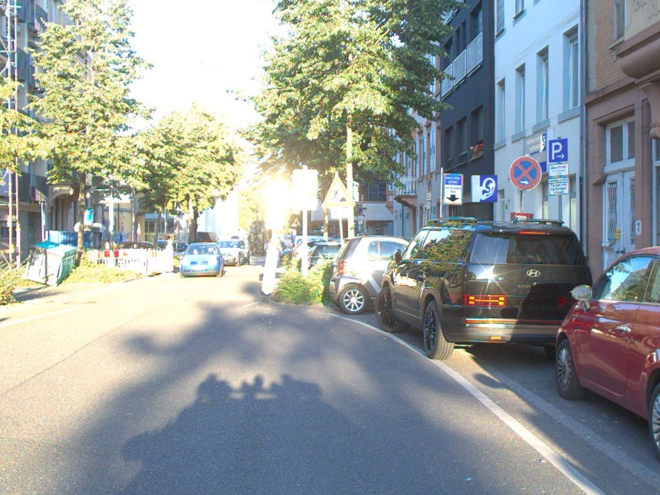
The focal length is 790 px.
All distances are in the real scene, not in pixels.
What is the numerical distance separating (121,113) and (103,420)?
79.8ft

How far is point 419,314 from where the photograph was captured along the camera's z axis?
10988 mm

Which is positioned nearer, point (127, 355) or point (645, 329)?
point (645, 329)

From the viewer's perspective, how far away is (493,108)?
26544mm

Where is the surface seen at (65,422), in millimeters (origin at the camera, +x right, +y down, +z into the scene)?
(-2188, 1381, 6656)

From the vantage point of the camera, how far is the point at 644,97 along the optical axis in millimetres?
15170

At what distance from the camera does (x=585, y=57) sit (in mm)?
18012

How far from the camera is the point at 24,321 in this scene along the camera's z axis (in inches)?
593

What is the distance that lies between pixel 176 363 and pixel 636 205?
10384mm

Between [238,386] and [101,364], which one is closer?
[238,386]

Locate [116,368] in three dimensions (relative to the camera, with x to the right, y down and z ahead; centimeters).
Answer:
(-249, 134, 936)

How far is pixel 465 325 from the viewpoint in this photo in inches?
366

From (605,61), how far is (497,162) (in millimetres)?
9116

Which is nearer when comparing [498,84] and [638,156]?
[638,156]

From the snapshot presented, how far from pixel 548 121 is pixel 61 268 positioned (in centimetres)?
1676

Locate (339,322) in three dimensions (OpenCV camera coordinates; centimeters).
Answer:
(18, 128, 1428)

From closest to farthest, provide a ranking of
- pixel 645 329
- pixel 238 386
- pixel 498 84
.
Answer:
pixel 645 329
pixel 238 386
pixel 498 84

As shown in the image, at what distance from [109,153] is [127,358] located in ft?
63.0

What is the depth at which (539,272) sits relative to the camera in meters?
9.27

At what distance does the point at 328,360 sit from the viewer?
993 cm

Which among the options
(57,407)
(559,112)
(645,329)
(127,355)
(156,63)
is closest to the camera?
(645,329)

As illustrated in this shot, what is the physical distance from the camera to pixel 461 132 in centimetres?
3168

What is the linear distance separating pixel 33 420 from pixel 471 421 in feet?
11.9
